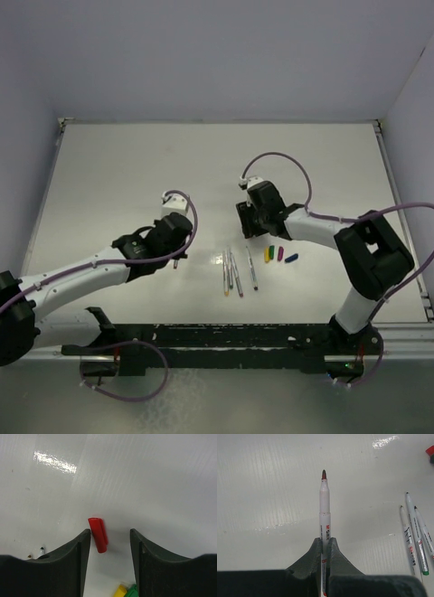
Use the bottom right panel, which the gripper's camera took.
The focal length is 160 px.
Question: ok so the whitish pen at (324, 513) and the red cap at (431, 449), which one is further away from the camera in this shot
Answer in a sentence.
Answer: Comparing how far the whitish pen at (324, 513) and the red cap at (431, 449) are from the camera, the farther is the red cap.

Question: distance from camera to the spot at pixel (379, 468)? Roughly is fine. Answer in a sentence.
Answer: From the viewpoint of this photo, the spot at pixel (379, 468) is 0.23 metres away.

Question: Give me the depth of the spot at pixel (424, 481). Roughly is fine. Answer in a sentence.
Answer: In camera coordinates, the spot at pixel (424, 481) has a depth of 0.23 metres.

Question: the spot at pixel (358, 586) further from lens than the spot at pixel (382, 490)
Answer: No.

